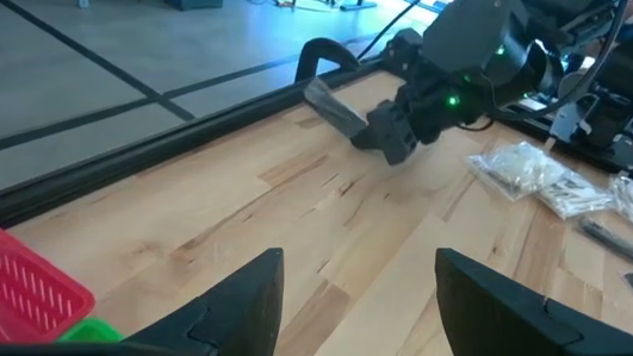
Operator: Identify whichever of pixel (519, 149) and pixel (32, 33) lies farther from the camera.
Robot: Pixel (32, 33)
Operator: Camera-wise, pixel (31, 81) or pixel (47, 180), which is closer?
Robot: Pixel (47, 180)
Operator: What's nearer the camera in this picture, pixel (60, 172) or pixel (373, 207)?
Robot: Pixel (60, 172)
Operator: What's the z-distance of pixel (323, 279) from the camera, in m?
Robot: 0.302 m
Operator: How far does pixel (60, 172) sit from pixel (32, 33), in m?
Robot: 2.838 m
